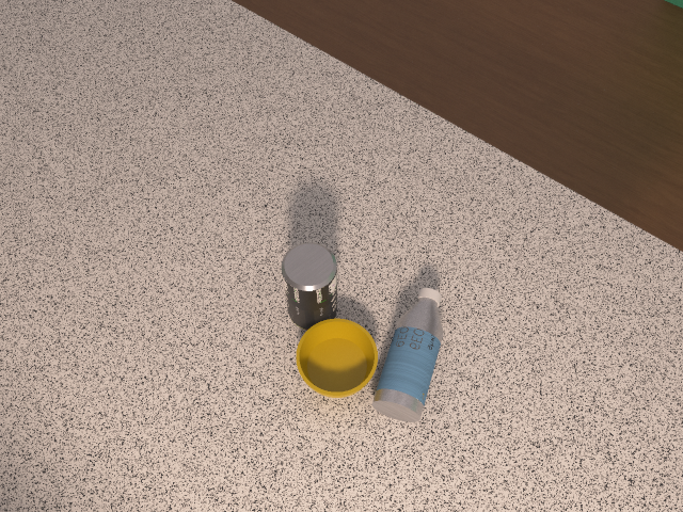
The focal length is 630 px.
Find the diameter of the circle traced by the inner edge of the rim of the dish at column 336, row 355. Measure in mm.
~92 mm
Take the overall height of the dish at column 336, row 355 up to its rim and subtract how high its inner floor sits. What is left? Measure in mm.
~33 mm
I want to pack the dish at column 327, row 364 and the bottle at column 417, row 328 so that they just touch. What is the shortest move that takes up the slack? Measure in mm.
~8 mm
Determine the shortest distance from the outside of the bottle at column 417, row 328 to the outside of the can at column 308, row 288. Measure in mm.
~82 mm
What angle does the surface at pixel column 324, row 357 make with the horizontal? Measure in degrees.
~0°
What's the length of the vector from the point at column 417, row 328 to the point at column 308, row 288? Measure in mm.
~146 mm
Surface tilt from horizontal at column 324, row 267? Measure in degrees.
~0°
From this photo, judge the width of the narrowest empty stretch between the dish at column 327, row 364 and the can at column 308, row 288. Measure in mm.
~5 mm
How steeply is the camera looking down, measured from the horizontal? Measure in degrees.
~59°
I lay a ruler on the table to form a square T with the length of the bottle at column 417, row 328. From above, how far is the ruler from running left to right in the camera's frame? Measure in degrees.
~18°
